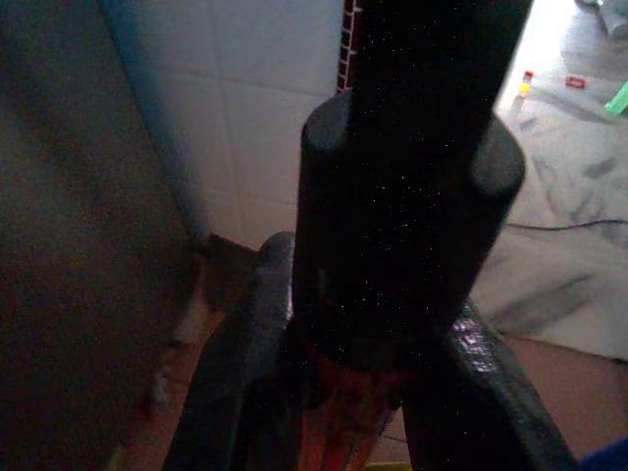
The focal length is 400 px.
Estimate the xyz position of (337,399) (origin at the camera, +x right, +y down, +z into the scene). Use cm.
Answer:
(0.3, 3.0, 7.3)

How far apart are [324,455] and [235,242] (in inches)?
32.06

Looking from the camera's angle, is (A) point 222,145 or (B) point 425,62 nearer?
(B) point 425,62

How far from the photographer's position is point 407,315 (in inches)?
2.36

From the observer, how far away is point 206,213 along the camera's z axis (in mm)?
827

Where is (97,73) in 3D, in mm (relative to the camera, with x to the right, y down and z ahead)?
(-248, -181, 450)

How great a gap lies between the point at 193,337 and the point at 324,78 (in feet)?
1.86

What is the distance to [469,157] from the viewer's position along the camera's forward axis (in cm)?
5.8

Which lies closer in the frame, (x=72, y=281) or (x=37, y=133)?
(x=37, y=133)

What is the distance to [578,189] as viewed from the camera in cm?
114.8

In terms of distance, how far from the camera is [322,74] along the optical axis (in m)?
0.50

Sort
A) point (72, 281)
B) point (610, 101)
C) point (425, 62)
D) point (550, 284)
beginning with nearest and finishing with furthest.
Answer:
point (425, 62) < point (72, 281) < point (550, 284) < point (610, 101)

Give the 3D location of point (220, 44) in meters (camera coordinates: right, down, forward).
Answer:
(-0.126, -0.243, 0.513)

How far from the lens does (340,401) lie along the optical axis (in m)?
0.07

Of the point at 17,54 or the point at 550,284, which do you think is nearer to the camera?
the point at 17,54

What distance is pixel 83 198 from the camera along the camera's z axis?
1.538 feet

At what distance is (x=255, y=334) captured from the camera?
0.203ft

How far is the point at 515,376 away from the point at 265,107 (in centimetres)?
55.8

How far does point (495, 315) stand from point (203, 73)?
75.6cm

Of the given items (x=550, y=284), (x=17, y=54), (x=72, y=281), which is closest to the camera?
(x=17, y=54)

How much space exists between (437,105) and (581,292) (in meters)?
1.07

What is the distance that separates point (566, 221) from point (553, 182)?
155 millimetres

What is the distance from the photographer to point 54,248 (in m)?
0.44
